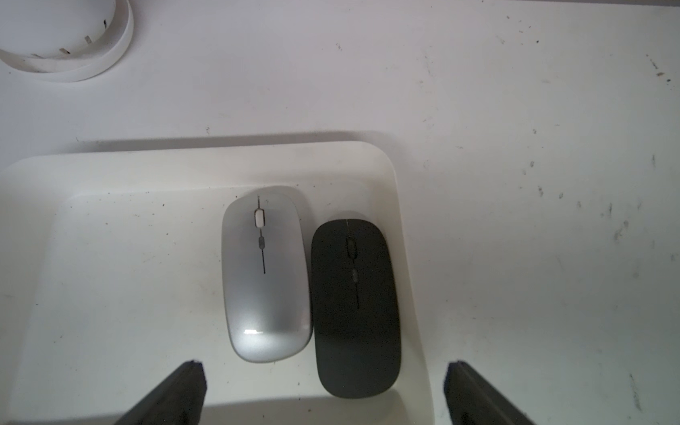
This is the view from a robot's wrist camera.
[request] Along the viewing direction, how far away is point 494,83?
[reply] 289 mm
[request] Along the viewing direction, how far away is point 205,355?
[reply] 177 mm
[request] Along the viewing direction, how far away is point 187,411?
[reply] 80 mm
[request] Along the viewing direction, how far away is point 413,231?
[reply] 227 mm
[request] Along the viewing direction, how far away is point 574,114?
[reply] 286 mm
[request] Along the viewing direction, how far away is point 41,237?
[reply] 190 mm
